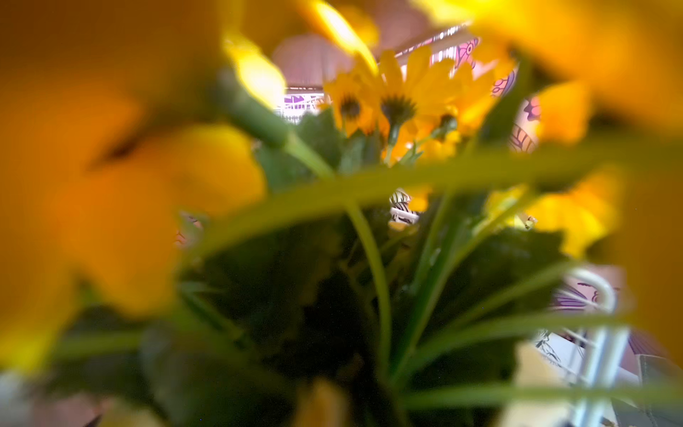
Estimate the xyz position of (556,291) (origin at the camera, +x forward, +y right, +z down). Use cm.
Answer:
(8.1, 7.7, 2.6)

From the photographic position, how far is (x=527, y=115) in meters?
0.07

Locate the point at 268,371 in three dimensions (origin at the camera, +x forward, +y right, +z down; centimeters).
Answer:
(7.2, -1.9, 4.6)

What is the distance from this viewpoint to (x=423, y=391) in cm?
6.5

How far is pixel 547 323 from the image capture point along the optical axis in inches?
2.97

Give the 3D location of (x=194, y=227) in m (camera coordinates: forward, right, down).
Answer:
(0.058, -0.033, 0.004)

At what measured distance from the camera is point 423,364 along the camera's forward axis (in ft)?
0.24

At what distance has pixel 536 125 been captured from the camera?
7.2 cm

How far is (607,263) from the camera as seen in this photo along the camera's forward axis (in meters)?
0.08

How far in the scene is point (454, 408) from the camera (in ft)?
0.22

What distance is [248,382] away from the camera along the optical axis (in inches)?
2.70

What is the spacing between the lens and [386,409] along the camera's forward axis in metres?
0.07
